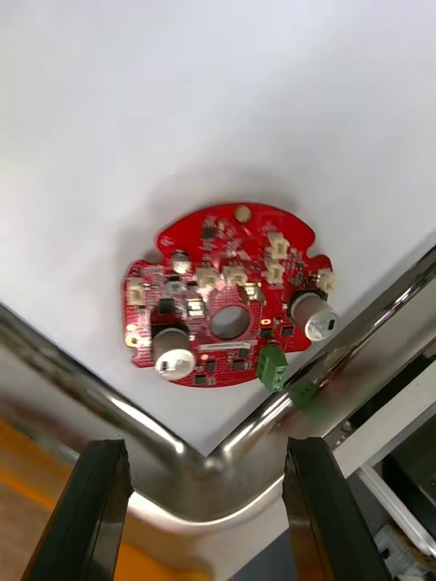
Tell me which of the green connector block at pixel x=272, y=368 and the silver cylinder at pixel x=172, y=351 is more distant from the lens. The green connector block lies farther out.
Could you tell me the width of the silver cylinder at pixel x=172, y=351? roughly 1.5 cm
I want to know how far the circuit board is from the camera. I'd say 14.7 cm.
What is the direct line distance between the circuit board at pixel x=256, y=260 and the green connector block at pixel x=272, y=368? approx 5.1 cm
